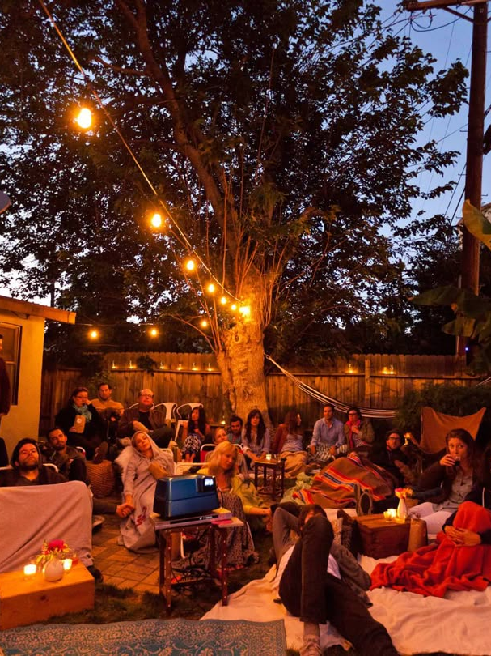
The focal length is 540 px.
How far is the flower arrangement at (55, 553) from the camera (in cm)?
368.4
